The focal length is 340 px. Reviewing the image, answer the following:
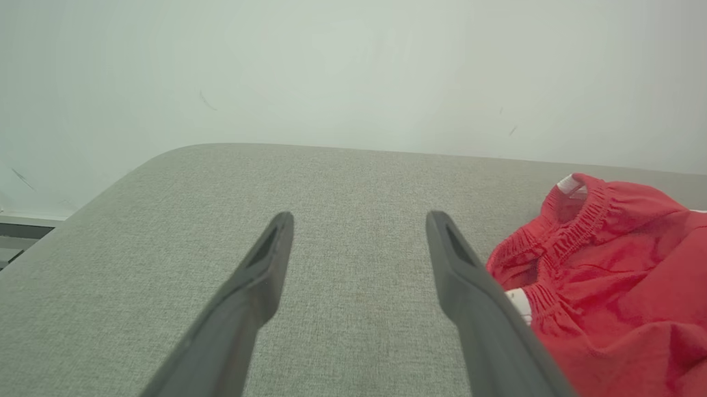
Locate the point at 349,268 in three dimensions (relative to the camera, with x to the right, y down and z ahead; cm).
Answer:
(-0.2, 5.5, 25.9)

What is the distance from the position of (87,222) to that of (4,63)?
56.8 centimetres

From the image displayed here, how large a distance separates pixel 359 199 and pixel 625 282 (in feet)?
0.76

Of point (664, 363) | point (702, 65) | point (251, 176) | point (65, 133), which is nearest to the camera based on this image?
point (664, 363)

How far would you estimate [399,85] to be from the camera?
1.970ft

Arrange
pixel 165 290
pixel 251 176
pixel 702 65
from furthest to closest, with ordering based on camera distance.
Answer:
1. pixel 702 65
2. pixel 251 176
3. pixel 165 290

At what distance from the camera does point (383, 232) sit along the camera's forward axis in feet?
0.97

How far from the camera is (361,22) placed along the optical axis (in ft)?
1.84

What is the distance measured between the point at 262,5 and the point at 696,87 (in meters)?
0.79

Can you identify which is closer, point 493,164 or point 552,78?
point 493,164

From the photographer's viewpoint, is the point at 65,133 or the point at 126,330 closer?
the point at 126,330

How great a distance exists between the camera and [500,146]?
64.5cm

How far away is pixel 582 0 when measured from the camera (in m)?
0.53

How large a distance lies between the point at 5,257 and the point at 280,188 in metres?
0.67

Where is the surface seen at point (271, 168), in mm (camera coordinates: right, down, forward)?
(-101, -37, 410)

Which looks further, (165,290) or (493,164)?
(493,164)

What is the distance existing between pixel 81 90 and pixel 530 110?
851mm

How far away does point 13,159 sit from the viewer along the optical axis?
69.3 cm

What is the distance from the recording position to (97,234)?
29.9cm

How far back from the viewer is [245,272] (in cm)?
8.1

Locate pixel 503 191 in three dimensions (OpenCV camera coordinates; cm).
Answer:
(16.9, -0.8, 36.8)

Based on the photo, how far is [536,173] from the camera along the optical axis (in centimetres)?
42.5

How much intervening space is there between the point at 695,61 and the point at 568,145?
9.76 inches
